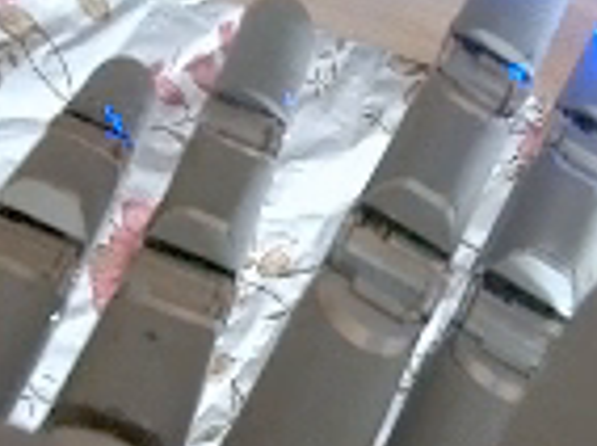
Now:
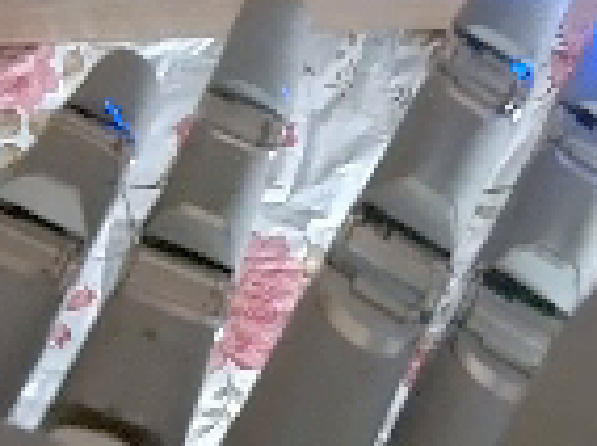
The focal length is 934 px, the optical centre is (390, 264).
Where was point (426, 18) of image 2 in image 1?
[415, 47]
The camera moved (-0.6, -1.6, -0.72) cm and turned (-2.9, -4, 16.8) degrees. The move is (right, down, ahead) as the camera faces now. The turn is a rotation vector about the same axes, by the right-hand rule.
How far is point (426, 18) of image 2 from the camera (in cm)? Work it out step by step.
Match in image 1: (415, 47)
Lens distortion: small, but non-square pixels can throw off triangulation
Depth ~ 54.2 cm
